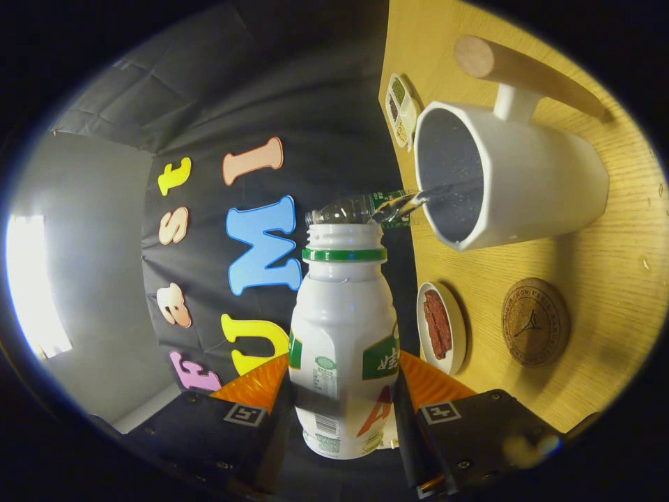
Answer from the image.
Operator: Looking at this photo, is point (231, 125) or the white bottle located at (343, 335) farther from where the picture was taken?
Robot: point (231, 125)
